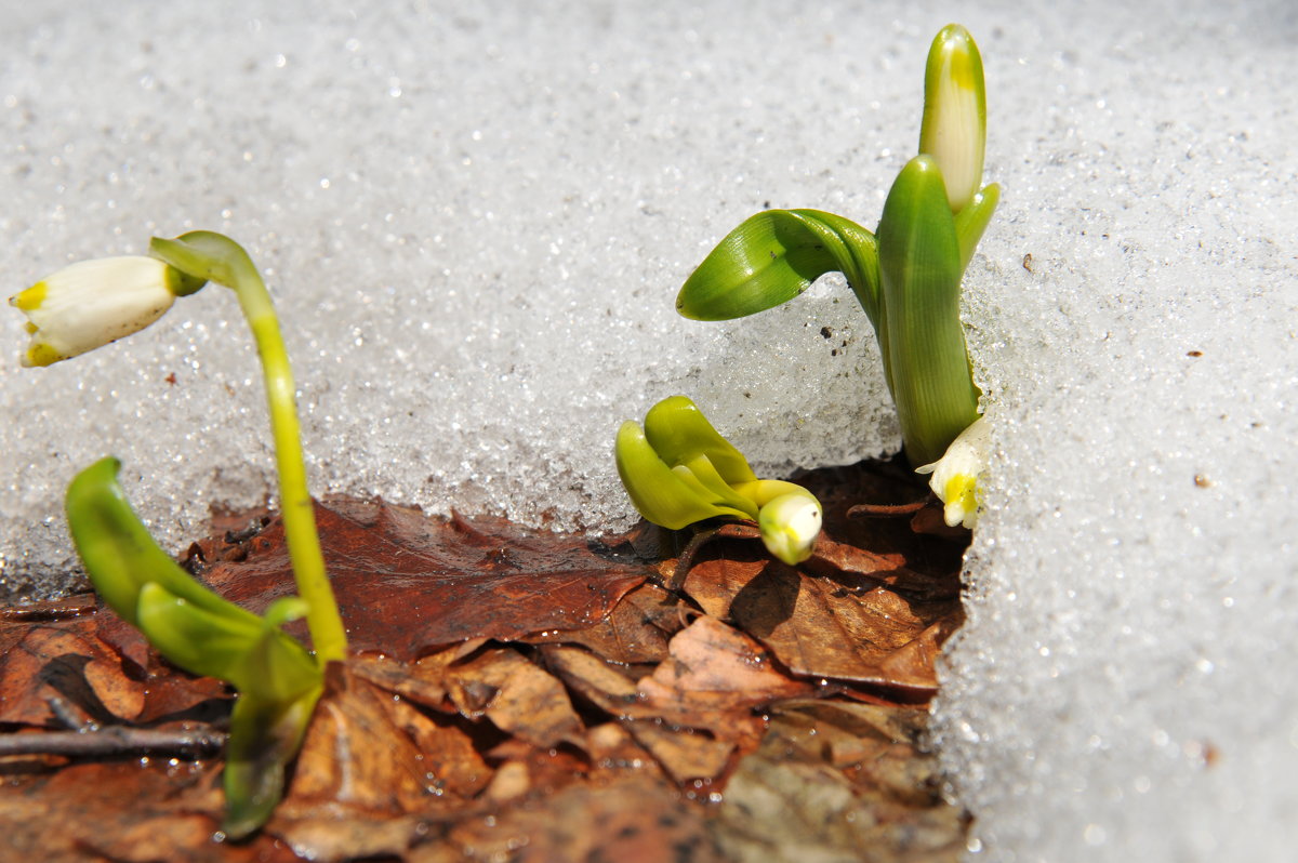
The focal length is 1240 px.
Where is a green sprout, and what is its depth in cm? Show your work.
Pixel: (887, 259)
Opposite edges: (906, 453), (972, 40)
Span in the image = √((972 - 906)² + (453 - 40)²) = 418 px
True span ≈ 5.6 cm
Depth = focal length · true span / span in the image = 1240 · 5.6 / 418 = 16.6 cm
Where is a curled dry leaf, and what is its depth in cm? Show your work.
Pixel: (433, 579)
Opposite edges: (190, 559), (650, 575)
Span in the image = √((650 - 190)² + (575 - 559)²) = 460 px
True span ≈ 6.6 cm
Depth = focal length · true span / span in the image = 1240 · 6.6 / 460 = 17.8 cm
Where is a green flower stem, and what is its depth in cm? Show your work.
Pixel: (281, 422)
Opposite edges: (215, 235), (340, 660)
Span in the image = √((340 - 215)² + (660 - 235)²) = 443 px
True span ≈ 5.3 cm
Depth = focal length · true span / span in the image = 1240 · 5.3 / 443 = 14.8 cm
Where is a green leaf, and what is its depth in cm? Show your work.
Pixel: (926, 311)
Opposite edges: (913, 158), (936, 460)
Span in the image = √((936 - 913)² + (460 - 158)²) = 303 px
True span ≈ 4.0 cm
Depth = focal length · true span / span in the image = 1240 · 4.0 / 303 = 16.4 cm
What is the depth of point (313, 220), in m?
0.24
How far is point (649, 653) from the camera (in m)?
0.16
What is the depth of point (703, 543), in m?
0.18
